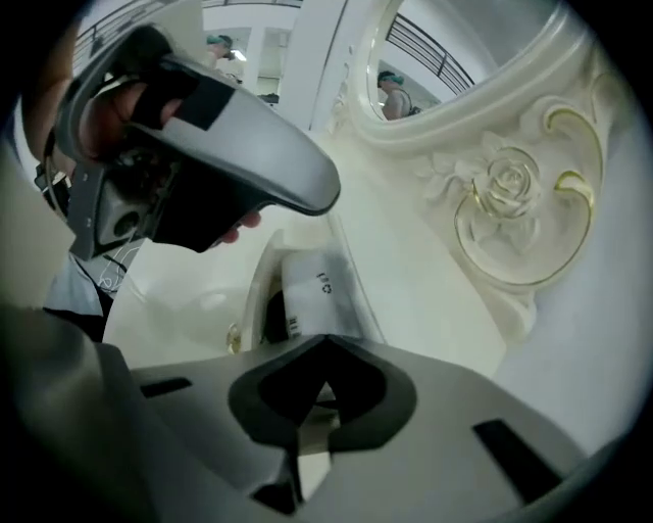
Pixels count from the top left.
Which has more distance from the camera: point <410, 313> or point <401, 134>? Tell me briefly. Point <401, 134>, by depth.
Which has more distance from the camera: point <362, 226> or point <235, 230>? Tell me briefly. Point <362, 226>, by depth.
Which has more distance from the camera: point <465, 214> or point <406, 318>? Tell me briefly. Point <465, 214>, by depth.
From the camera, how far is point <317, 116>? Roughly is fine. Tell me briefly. 31 inches from the camera.
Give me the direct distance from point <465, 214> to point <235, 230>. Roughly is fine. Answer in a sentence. I get 8 inches.
